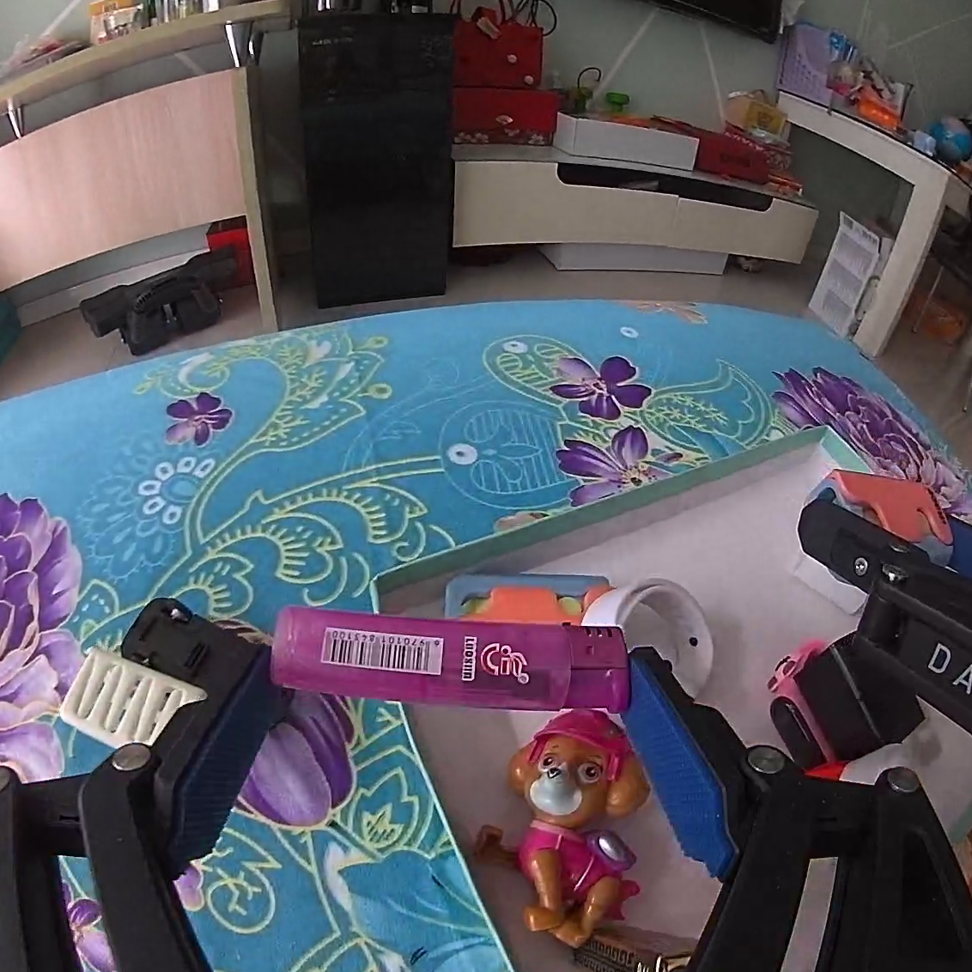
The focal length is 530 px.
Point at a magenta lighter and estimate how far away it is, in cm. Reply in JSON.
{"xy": [326, 652], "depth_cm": 10.4}
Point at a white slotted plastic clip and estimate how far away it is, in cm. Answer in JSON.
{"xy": [121, 702], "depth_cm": 14.5}
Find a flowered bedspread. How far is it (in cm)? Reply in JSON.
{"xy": [250, 477], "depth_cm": 26.0}
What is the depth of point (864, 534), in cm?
11.4
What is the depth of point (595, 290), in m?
1.320
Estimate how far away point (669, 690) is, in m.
0.090
